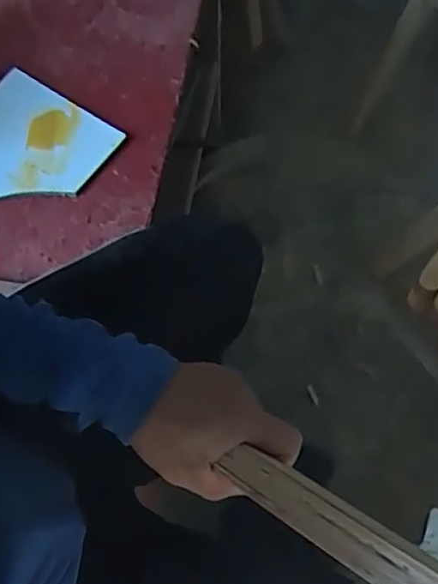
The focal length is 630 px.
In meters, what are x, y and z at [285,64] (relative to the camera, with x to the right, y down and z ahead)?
(0.178, -0.613, 1.877)

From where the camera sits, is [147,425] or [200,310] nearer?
[147,425]

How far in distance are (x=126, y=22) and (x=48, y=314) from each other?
1.856ft

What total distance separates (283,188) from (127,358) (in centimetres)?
121.6

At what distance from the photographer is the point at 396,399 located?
4.525 feet

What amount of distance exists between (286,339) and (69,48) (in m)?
0.82

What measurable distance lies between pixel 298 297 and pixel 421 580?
118.0 cm

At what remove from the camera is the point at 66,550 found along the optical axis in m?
0.40

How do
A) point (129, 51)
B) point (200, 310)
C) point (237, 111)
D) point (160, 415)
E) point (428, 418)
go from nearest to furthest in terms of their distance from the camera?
point (160, 415) → point (200, 310) → point (129, 51) → point (428, 418) → point (237, 111)

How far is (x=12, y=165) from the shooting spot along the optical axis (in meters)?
0.77

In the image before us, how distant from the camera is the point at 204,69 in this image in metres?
1.32

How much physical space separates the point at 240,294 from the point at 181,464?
283 mm

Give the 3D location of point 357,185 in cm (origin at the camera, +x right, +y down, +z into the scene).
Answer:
(31.2, -23.2, 150.7)

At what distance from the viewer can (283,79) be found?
6.178 feet

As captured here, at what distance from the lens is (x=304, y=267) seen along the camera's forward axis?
1480 mm

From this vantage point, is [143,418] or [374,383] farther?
[374,383]

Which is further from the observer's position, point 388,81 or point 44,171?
point 388,81

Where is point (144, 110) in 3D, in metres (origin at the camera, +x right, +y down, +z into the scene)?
(-0.093, -0.216, 0.811)

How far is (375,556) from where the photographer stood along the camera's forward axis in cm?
32.3

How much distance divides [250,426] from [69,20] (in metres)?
0.66

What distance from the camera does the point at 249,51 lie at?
5.322 ft

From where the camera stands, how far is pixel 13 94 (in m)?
0.82

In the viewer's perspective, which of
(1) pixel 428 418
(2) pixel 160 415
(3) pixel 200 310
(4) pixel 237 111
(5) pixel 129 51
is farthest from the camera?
(4) pixel 237 111
